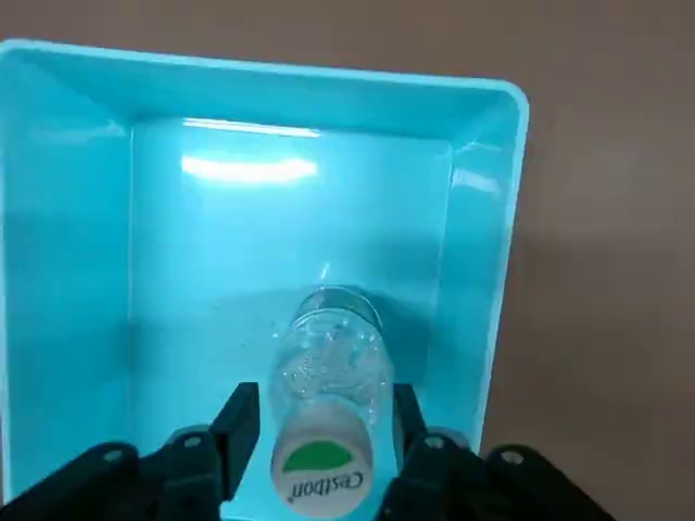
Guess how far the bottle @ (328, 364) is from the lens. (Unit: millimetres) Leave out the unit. 166
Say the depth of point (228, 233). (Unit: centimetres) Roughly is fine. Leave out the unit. 30
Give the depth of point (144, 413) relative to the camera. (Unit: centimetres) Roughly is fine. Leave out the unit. 32
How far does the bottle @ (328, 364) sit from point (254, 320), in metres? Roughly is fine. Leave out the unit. 0.15
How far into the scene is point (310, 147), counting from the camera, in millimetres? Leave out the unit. 287
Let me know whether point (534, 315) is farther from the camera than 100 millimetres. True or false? True
